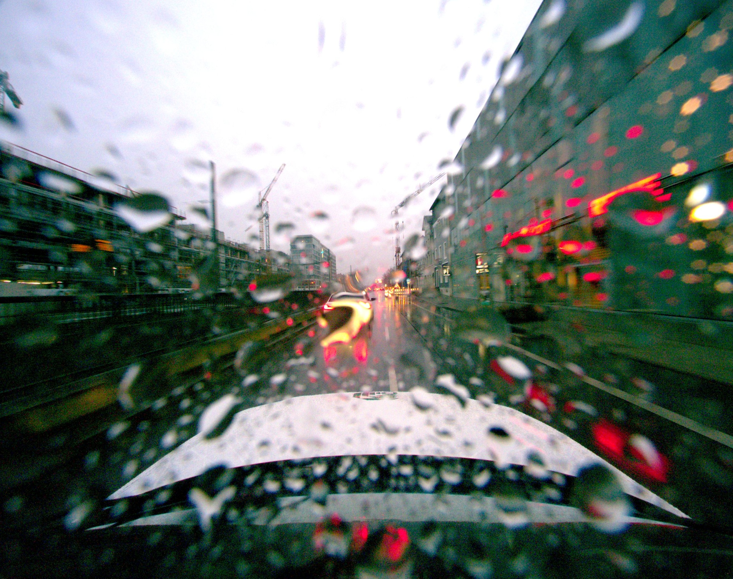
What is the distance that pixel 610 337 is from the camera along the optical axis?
751cm

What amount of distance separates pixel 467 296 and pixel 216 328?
98.4 ft

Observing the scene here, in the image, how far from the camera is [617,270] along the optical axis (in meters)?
11.6

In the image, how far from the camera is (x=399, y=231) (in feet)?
128

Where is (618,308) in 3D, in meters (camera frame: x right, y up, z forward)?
(10.40, -0.86, 11.56)

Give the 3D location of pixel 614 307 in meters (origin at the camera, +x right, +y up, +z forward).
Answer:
(10.48, -0.83, 11.82)

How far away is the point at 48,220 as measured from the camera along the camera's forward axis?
36986 mm

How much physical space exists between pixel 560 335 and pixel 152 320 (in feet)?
32.1

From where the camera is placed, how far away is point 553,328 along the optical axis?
367 inches

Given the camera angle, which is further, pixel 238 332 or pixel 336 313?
pixel 336 313

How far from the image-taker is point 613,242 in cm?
1178

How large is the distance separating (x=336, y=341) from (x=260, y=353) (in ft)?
11.3

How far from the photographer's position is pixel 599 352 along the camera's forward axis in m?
6.10

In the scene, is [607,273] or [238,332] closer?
[238,332]

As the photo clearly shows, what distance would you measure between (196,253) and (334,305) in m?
74.3

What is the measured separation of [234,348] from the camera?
6.04 m

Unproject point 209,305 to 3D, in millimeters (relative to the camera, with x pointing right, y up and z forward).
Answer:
(-3300, -361, 5591)

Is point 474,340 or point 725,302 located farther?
point 725,302

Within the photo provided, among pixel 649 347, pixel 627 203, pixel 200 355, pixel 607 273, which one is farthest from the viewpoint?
pixel 607 273

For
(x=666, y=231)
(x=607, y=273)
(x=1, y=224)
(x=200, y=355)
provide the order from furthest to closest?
(x=1, y=224), (x=607, y=273), (x=666, y=231), (x=200, y=355)

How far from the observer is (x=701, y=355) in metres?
5.44

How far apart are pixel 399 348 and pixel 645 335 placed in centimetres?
3267

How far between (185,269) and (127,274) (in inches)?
852
